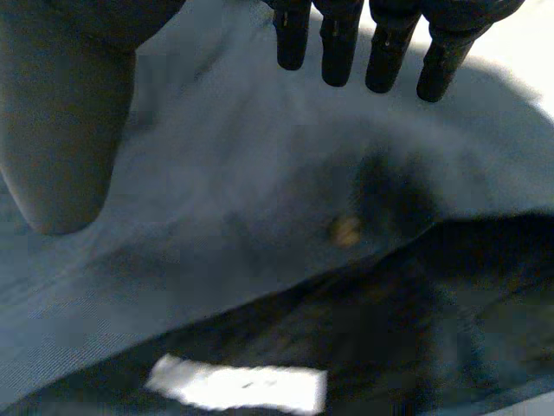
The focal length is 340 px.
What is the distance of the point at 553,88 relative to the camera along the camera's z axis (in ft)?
1.86

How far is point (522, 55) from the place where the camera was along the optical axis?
0.58 metres

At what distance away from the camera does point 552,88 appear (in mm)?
569

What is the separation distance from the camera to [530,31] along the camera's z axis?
55.7 centimetres

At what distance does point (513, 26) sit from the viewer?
0.57 meters
